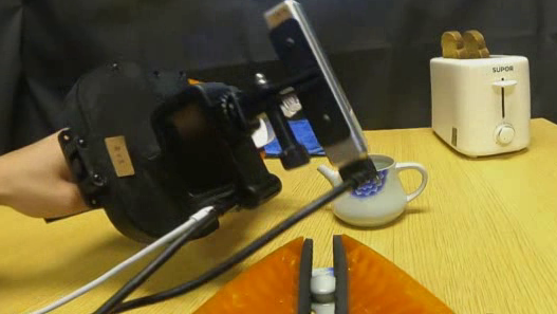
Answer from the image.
- the depth at the spot at (163, 275)? (in cm) Number only.
= 27.6
- The spot at (437, 151) vs the spot at (127, 221): is the first one nearer the camera? True or false?
= false
- what is distance of the spot at (98, 298) to the camera
(in cm) Number only.
= 23.5
- How far does the camera sit from the spot at (199, 22)? (in cm) Number only.
= 70.5
- Is the spot at (142, 1) out past 130cm from the camera? True or false?
= false
- Next, the distance between the spot at (533, 171) and the spot at (127, 221). (in cm) Number only.
= 45.8
- How far away from the viewer does the spot at (533, 171) sit? (in cm) Number only.
= 36.0
- If you measured straight from the spot at (437, 151) to the spot at (142, 1) with a ruler, what would you get? (in cm) Number only.
= 76.9
